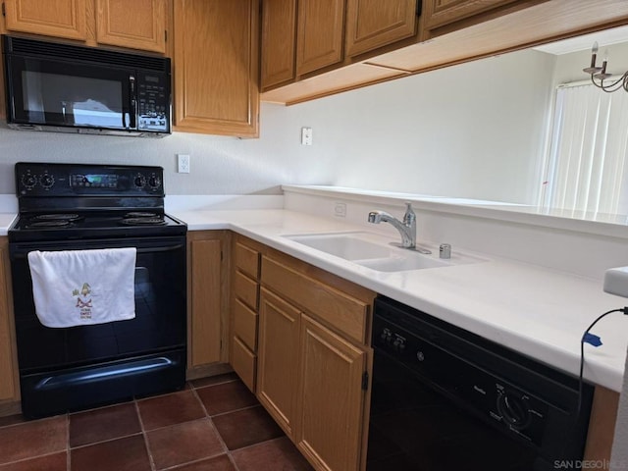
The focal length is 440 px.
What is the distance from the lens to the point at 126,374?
2.12 metres

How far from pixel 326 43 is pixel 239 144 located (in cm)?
102

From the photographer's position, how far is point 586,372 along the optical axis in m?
0.72

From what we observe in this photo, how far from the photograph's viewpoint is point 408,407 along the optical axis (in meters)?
1.12

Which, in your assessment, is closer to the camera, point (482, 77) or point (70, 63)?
point (70, 63)

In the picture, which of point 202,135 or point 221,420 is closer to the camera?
point 221,420

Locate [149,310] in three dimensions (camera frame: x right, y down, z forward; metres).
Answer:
(-0.79, 0.36, 2.14)

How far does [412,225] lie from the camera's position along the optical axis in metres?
1.78

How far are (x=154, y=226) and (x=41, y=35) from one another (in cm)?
99

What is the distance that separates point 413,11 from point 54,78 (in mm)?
1607

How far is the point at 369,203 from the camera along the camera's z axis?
2221 millimetres

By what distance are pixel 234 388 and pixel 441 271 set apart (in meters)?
1.46

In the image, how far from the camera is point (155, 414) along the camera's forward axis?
208 cm

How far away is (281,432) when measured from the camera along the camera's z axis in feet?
6.49

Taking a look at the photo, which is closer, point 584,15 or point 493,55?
point 584,15

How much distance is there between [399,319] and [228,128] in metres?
1.76

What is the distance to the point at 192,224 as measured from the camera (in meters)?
2.19

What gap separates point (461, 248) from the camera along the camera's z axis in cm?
171

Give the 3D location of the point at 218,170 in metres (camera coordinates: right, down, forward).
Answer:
(-0.60, -0.41, 2.78)

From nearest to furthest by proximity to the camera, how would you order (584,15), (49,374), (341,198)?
(584,15), (49,374), (341,198)

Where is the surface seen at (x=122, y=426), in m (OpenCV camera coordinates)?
(-0.85, 0.85, 1.97)

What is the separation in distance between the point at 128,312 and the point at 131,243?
0.31 m

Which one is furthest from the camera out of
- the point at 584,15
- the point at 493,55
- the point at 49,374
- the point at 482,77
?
the point at 482,77
